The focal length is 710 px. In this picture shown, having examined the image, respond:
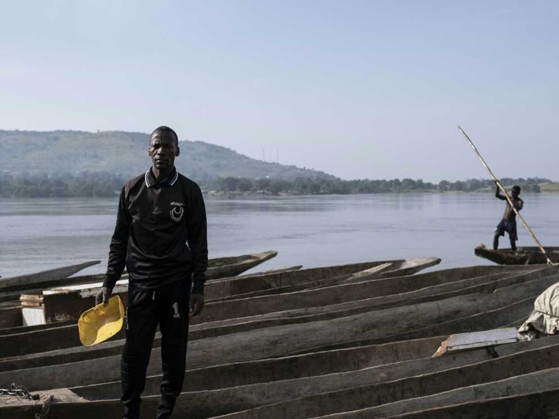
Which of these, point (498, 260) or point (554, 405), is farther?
point (498, 260)

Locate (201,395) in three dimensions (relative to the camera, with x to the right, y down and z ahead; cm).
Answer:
(-44, 106, 404)

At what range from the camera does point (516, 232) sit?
13446 mm

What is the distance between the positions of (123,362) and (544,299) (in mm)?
3257

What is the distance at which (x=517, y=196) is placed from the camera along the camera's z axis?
13.1 meters

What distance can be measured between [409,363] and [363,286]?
9.36ft

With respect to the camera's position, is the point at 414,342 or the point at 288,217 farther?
the point at 288,217

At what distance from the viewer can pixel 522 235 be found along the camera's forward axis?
30.5 metres

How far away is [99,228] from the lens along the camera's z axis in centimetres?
3426

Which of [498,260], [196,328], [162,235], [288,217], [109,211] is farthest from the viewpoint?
[109,211]

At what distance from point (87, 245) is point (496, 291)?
20.6 m

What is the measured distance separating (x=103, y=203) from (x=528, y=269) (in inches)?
2688

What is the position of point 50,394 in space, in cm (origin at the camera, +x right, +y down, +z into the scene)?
(-133, 107, 409)

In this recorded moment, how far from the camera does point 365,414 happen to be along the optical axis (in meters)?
3.77

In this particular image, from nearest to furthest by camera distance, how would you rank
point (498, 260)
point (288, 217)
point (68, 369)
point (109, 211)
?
point (68, 369) → point (498, 260) → point (288, 217) → point (109, 211)

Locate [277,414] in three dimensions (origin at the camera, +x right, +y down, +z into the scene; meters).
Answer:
(-0.01, 1.11, 3.85)

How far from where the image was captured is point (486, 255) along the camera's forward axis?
13038 millimetres

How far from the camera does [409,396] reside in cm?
420

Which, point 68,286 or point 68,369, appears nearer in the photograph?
point 68,369

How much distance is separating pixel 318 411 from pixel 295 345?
5.09 ft

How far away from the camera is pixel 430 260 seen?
1025 cm

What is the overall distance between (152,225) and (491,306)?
4045 millimetres

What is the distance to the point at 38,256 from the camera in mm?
22178
